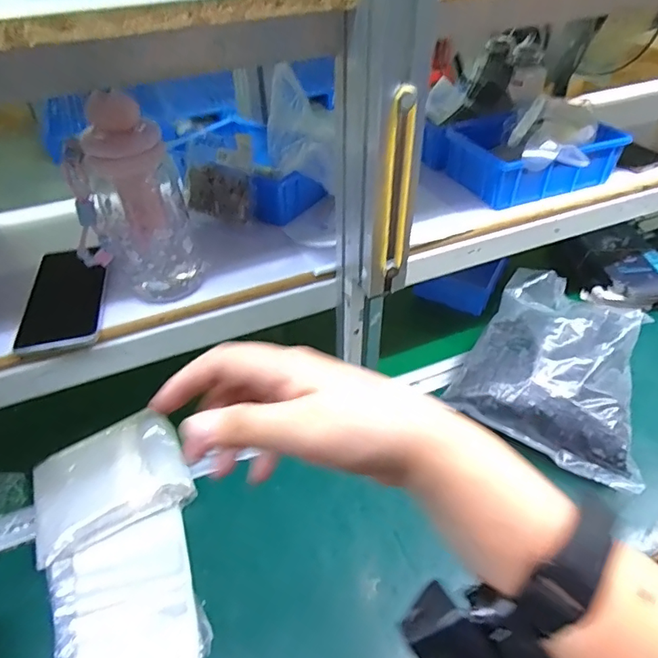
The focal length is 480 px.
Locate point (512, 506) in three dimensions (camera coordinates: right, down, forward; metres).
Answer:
(0.081, 0.078, 0.214)

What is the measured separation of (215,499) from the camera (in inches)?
23.22

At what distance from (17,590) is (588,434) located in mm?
672

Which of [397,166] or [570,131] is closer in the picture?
[397,166]

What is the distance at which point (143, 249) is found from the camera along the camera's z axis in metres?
0.46

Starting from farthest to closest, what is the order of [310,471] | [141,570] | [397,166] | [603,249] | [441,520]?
[603,249], [310,471], [141,570], [397,166], [441,520]

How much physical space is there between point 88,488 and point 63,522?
0.139 ft

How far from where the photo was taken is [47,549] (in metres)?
0.53

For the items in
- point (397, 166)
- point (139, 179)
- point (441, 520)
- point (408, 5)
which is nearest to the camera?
point (441, 520)

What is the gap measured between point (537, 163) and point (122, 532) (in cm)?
63.8

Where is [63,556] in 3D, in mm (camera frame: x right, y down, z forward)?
(-292, 251, 531)

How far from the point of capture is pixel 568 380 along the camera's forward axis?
1.967ft

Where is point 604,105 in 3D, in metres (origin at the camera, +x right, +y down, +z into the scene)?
(0.500, -0.406, 0.875)

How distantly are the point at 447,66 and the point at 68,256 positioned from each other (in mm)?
613

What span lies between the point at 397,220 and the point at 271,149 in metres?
0.30

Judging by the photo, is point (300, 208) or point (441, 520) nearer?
point (441, 520)

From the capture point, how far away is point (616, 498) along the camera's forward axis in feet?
1.93

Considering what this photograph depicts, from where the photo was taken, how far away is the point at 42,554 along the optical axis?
526mm

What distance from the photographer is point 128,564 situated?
21.02 inches

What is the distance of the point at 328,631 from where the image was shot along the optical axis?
49.6cm

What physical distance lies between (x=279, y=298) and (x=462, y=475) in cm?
35.3

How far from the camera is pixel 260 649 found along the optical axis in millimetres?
480

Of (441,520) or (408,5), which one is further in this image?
(408,5)
